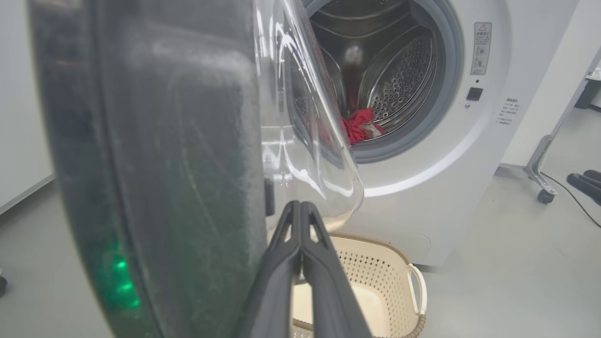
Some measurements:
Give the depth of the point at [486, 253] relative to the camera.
71.4 cm.
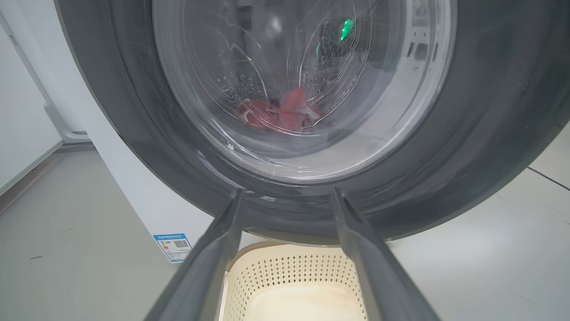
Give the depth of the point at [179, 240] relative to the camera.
43.4 cm.
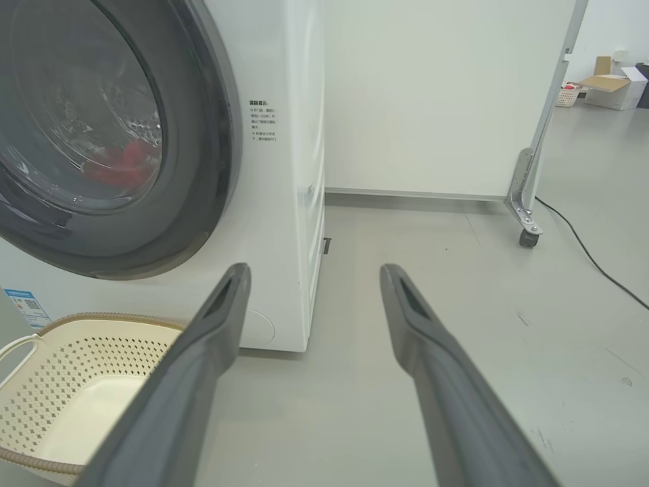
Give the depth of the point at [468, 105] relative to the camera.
86.2 cm.
